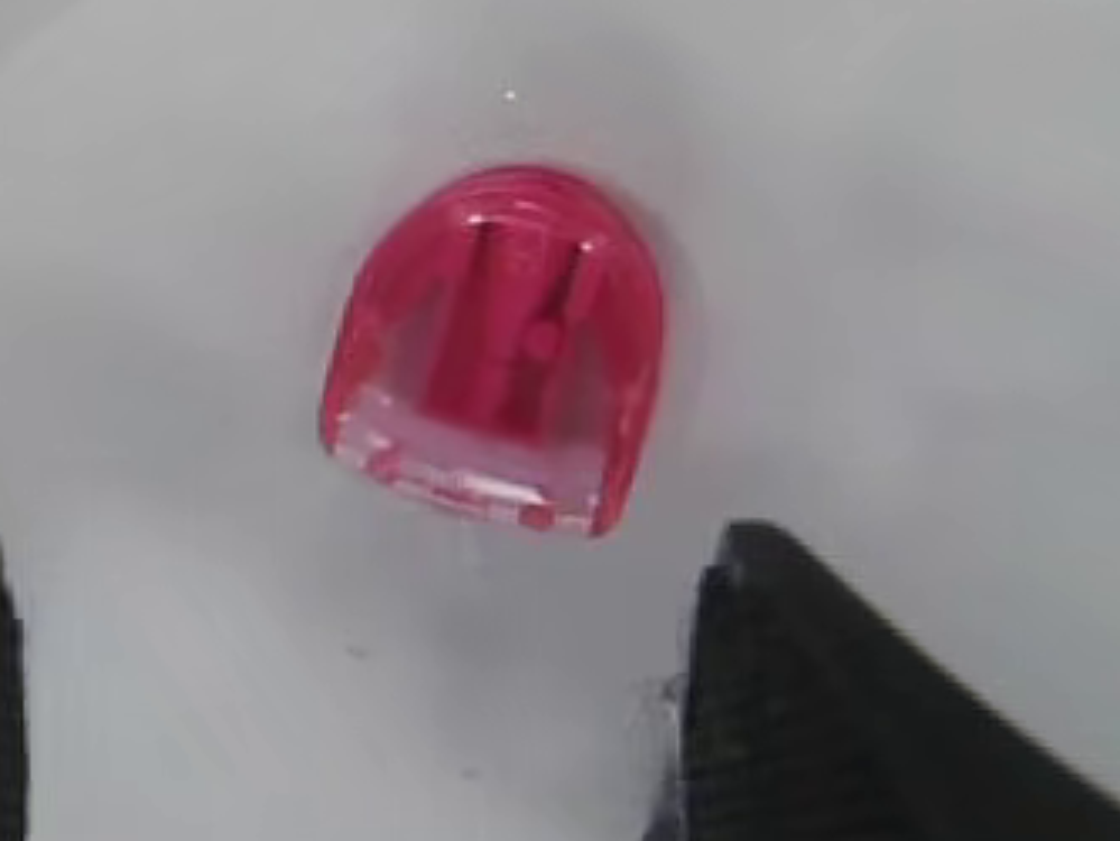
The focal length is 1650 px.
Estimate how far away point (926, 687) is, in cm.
9.3
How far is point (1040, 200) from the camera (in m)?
0.186
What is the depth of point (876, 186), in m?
0.189
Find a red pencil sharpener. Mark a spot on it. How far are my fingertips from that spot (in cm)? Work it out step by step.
Where the fingertips would meet: pixel (343, 577), depth ≈ 12.1 cm
Red pencil sharpener: pixel (496, 344), depth ≈ 18.5 cm
Forward = object depth − fingertip depth = 18.5 − 12.1 = 6.4 cm
Right of the fingertips ≈ 1.7 cm
Down from the fingertips ≈ -1.3 cm
Total distance = √(forward² + right² + down²) = √(6.4² + 1.7² + (-1.3)²) = 6.7 cm
